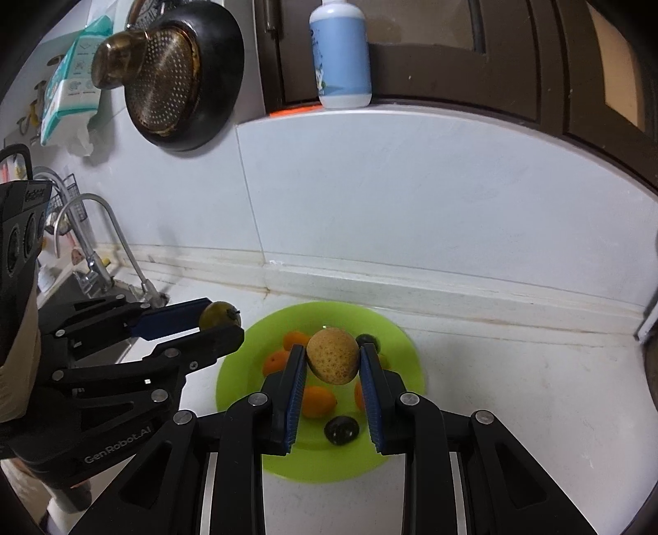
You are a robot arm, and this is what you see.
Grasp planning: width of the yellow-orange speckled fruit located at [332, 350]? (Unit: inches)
0.9 in

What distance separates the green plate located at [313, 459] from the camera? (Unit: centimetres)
18.6 cm

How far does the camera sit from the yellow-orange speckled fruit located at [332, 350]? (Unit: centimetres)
11.0 cm

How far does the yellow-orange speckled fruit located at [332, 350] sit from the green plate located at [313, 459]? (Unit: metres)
0.149 m

